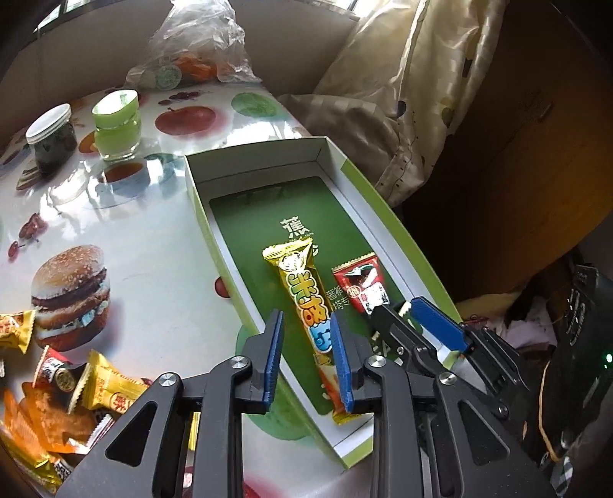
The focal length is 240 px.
1. what is distance of the curtain at [414, 96] to the camera
(in centimetres) Leave out the unit.
38.9
2. Quick one: the spot at [422, 301] nearer the lens than the spot at [328, 352]? Reply YES or NO.
NO
3. What's the difference between how far the spot at [465, 275] is and how far the spot at [131, 259] is from the camera in centimetres? Leave out the unit.
59.1
4. Estimate the distance that separates the spot at [465, 275] and the curtain at [414, 96]. (in centimetres) Leave out the unit.
65.1
5. Depth reading at the spot at [402, 411] in centimetres? Leave out the unit.
5.4
6. dist the spot at [422, 301] to the spot at [328, 352] in centimetres? Leave out the unit.
8.6
7. The spot at [234, 219] is how far from the camera in centimetres? Leave out the unit.
18.3
8. what is distance of the spot at [131, 100] to the camera
(in centimetres) Leave out the unit.
14.2
